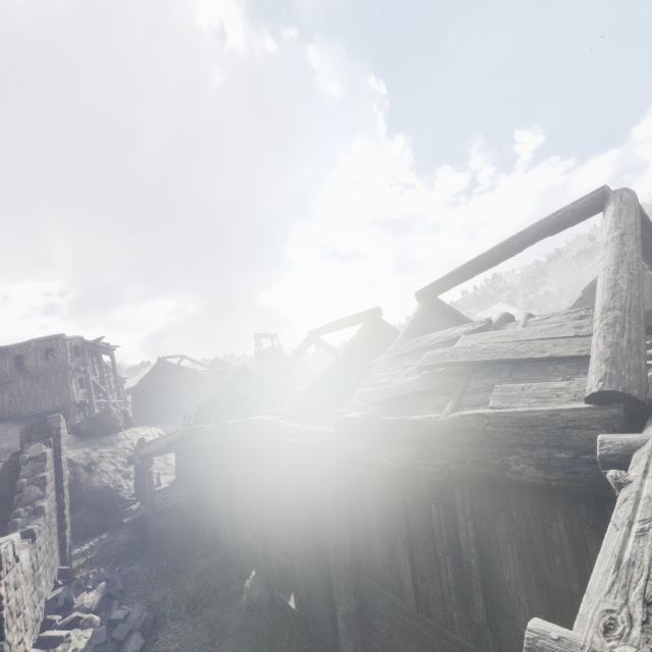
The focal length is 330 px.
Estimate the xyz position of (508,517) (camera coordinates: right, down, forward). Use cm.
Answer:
(217, 226, 386)

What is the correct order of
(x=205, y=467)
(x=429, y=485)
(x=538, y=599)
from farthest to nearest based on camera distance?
1. (x=205, y=467)
2. (x=429, y=485)
3. (x=538, y=599)

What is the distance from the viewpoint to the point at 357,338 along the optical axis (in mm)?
11023

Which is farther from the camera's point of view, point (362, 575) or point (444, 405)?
point (362, 575)

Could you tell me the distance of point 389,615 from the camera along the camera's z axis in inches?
213

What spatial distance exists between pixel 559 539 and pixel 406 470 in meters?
1.97

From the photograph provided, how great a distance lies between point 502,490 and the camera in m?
3.91

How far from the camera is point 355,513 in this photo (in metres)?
6.18

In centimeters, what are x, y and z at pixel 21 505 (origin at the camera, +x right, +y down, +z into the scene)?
(-1012, 598, 1084)

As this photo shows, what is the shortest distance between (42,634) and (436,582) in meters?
10.3

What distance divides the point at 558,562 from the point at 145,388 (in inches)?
1760

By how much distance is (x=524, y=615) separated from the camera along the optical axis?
3760mm

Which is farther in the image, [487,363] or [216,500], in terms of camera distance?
[216,500]

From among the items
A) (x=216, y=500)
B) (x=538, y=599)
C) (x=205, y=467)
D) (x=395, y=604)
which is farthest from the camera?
(x=205, y=467)

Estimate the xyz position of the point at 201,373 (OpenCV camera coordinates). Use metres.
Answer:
(-16.26, 6.17, 42.47)

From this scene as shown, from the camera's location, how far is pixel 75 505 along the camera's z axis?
59.9 feet

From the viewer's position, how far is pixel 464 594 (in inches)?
170

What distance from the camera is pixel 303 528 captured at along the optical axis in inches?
313

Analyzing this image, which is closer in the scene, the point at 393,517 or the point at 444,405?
the point at 444,405

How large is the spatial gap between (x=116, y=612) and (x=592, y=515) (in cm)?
1206

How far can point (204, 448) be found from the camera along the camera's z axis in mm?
14766

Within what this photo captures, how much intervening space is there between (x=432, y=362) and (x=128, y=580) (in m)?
13.9

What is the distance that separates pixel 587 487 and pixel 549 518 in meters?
0.67
